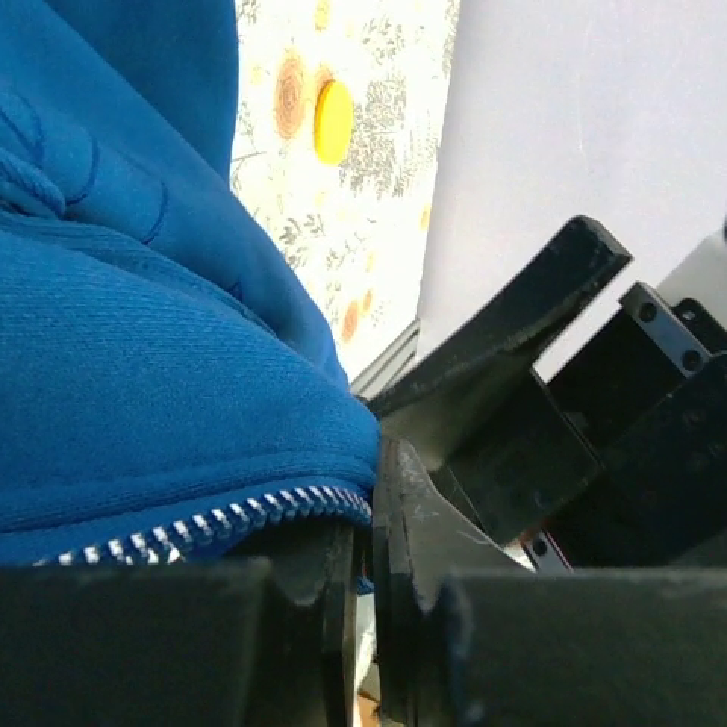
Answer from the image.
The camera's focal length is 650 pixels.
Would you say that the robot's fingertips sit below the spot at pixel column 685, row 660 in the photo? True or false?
false

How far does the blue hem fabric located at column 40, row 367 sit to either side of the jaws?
left 42 mm

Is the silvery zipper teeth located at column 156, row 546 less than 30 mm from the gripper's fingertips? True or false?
false

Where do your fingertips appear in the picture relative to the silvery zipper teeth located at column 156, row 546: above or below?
above

